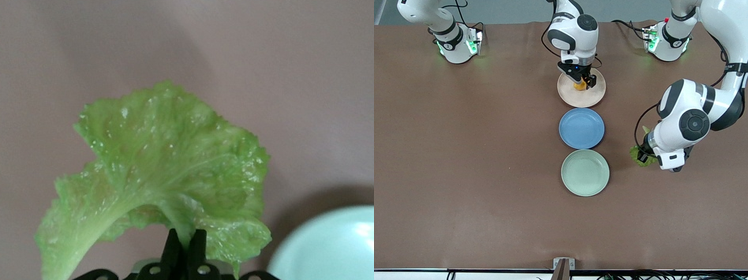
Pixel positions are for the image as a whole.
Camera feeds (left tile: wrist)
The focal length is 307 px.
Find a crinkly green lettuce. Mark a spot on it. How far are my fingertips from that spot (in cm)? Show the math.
Where the fingertips would meet: pixel (186, 258), depth ~ 16.4 cm
Crinkly green lettuce: pixel (161, 179), depth ~ 15.3 cm
Forward = object depth - fingertip depth = 15.3 - 16.4 = -1.1 cm
Right of the fingertips ~ -1.2 cm
Down from the fingertips ~ -4.4 cm
Straight-line distance = sqrt(forward**2 + right**2 + down**2) = sqrt((-1.1)**2 + (-1.2)**2 + (-4.4)**2) = 4.7 cm
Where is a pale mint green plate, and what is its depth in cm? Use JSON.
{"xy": [361, 270], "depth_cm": 32.6}
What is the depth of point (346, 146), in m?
0.302
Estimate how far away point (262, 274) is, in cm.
11.4
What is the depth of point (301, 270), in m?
0.333
